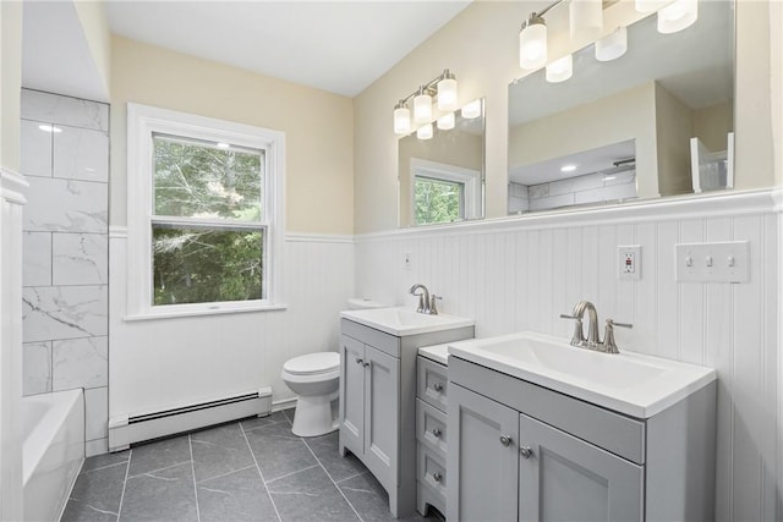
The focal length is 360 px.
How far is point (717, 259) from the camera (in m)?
1.099
